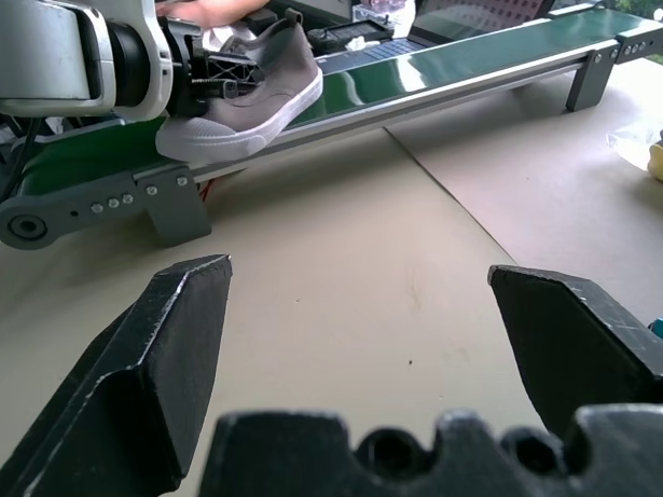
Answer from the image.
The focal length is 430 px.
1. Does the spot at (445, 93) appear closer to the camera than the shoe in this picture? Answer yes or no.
no
